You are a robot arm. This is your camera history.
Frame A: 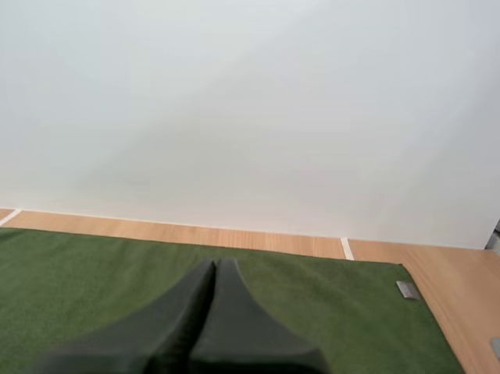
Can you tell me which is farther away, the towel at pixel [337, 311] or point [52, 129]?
I think point [52, 129].
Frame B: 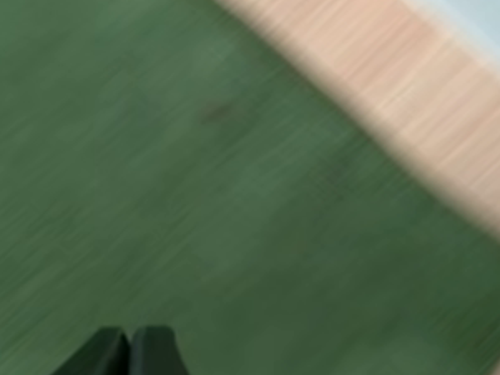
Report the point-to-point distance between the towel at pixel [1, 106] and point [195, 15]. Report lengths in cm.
Estimated: 8.3 cm.
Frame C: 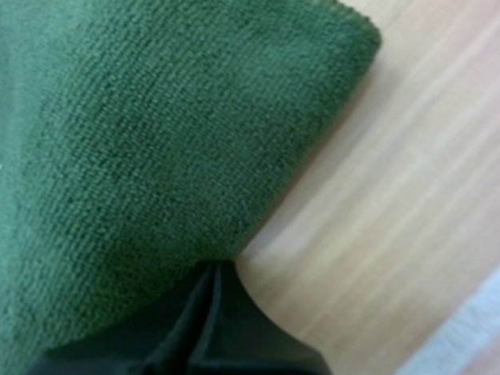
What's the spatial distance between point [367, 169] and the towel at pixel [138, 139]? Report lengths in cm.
Somewhere around 7.9 cm.
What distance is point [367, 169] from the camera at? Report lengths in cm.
Maybe 11.3 cm.
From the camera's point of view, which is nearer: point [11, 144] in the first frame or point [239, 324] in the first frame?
point [239, 324] in the first frame
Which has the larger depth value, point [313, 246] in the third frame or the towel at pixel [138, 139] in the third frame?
My answer is point [313, 246] in the third frame.
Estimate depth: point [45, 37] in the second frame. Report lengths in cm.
It's 25.1 cm away.
